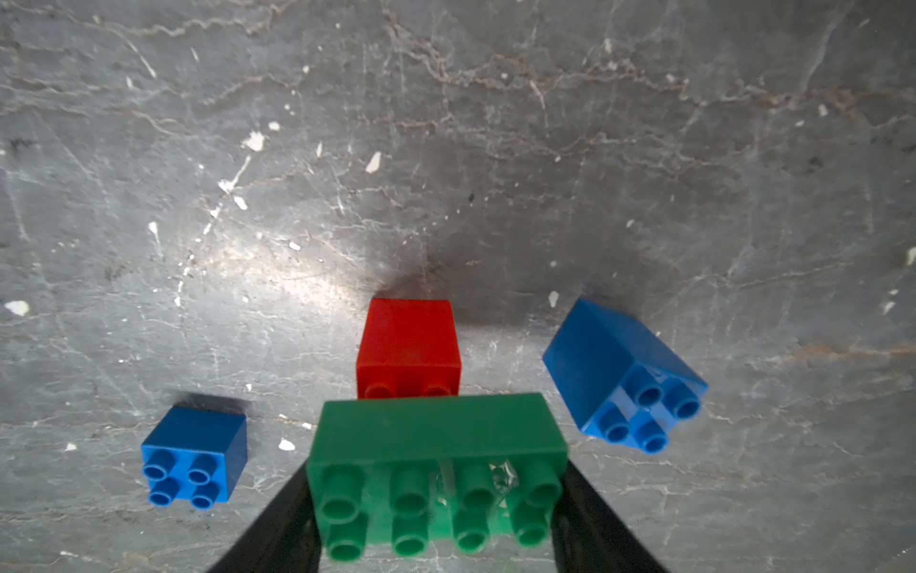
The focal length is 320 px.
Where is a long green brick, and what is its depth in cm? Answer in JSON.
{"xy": [424, 470], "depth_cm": 7.4}
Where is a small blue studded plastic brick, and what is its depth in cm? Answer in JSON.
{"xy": [628, 387], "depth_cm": 10.4}
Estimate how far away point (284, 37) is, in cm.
9.1
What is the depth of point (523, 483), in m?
0.077
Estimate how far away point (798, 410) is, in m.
0.173
